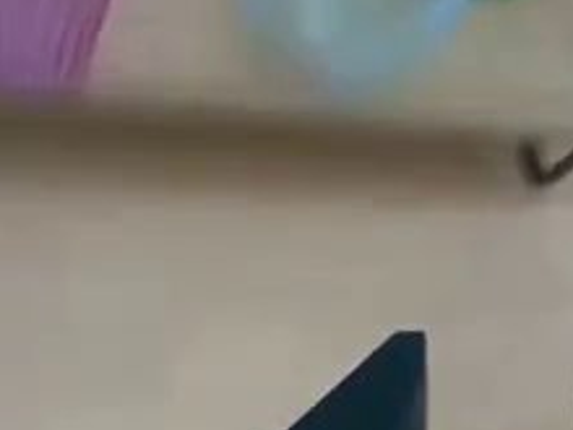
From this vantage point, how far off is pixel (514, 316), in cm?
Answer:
Approx. 33.6 cm
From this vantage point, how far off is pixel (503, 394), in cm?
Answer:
Approx. 31.8 cm
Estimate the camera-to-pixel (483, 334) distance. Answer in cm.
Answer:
Approx. 32.7 cm
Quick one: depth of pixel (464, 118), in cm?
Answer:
Approx. 31.4 cm
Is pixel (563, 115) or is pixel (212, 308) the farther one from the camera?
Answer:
Pixel (563, 115)
